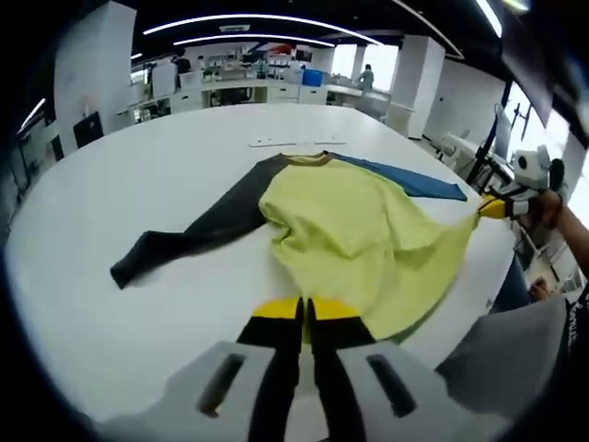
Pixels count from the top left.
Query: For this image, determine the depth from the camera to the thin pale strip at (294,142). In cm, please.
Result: 53.0 centimeters
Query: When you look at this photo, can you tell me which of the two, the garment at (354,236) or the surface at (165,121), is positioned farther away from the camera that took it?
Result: the surface at (165,121)
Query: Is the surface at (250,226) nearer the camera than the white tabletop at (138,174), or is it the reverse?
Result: the surface at (250,226)
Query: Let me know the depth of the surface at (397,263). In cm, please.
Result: 23.5 centimeters
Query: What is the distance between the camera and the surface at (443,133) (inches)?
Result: 145.4 inches
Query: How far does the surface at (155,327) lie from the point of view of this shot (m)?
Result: 0.145 meters
